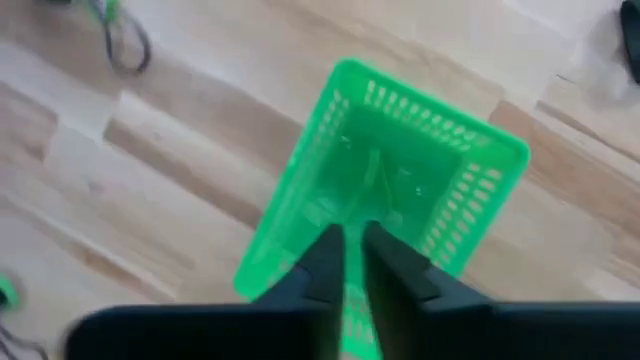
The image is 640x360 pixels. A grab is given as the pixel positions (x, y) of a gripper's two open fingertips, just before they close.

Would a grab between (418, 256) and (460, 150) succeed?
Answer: No

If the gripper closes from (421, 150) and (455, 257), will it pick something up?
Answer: No

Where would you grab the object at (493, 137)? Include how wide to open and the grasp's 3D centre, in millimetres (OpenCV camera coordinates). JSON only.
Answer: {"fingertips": [[403, 148], [447, 78]], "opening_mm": 49, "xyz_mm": [60, -40, 198]}

